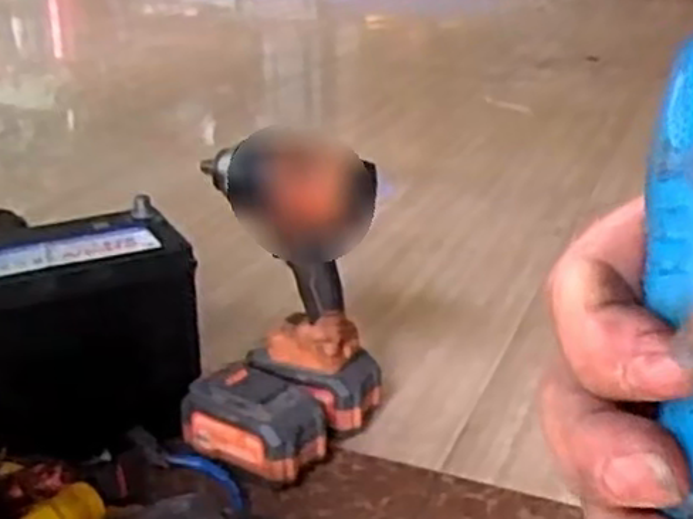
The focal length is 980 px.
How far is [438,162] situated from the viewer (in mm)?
1805

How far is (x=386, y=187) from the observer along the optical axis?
1.636m

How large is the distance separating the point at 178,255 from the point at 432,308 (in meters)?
0.445

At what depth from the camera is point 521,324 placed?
119.6 centimetres

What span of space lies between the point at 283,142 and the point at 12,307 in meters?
0.286

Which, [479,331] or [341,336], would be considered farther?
[479,331]

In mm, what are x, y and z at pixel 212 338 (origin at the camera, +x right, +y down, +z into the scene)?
(-164, 96, 1195)

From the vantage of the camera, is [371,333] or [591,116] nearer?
[371,333]

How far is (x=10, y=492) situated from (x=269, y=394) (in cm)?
27.8

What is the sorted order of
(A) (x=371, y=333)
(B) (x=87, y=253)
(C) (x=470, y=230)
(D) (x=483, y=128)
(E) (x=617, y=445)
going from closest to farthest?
(E) (x=617, y=445)
(B) (x=87, y=253)
(A) (x=371, y=333)
(C) (x=470, y=230)
(D) (x=483, y=128)

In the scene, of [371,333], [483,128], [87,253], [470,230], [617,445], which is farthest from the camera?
[483,128]

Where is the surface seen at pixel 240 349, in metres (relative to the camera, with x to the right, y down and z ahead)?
(-0.129, 0.110, 1.193)

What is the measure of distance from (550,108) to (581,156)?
1.252ft

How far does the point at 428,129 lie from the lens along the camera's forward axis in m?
2.025

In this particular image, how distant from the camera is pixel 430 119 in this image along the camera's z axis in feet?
6.881

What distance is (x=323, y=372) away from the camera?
960 millimetres

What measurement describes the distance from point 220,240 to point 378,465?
1.592 ft

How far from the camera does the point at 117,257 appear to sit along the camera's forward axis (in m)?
0.889

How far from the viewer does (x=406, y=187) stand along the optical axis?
5.420 ft

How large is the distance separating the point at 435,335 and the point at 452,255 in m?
0.224

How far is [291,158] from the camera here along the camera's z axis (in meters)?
0.913

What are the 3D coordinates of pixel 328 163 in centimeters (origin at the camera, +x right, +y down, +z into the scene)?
(-1.6, -8.8, 90.1)

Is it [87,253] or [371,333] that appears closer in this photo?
[87,253]
